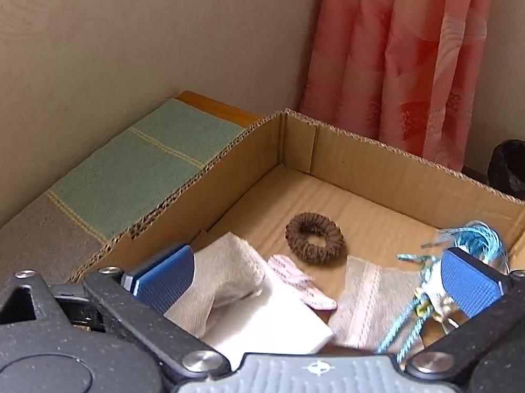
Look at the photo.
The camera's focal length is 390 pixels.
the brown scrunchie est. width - 0.045 m
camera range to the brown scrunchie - 0.304 m
